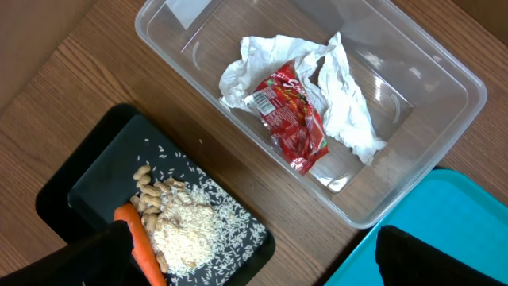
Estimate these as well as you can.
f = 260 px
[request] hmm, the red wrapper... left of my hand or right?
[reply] Right.
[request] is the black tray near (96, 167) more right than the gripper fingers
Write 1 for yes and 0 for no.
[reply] 0
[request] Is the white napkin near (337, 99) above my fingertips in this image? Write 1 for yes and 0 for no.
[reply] 1.
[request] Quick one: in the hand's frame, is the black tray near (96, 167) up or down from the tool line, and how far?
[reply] 4.5 inches down.
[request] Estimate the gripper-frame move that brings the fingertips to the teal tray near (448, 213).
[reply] 10.0 inches right, 6.2 inches down, 7.5 inches forward.
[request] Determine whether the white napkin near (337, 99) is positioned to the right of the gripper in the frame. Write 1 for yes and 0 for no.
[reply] 1
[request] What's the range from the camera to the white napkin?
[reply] Around 12.5 inches.
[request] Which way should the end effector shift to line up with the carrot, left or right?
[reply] Left.
